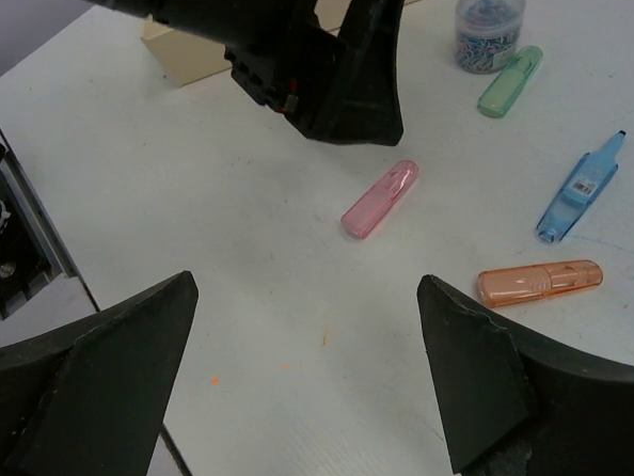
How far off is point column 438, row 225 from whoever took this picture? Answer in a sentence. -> Point column 438, row 225 sits about 0.35 m away.
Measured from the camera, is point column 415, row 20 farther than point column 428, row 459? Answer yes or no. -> yes
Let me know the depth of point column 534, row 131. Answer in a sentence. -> It's 0.36 m away.
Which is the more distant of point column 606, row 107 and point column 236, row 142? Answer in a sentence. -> Point column 236, row 142 is further.
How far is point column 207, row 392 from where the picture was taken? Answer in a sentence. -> It's roughly 0.34 m from the lens.
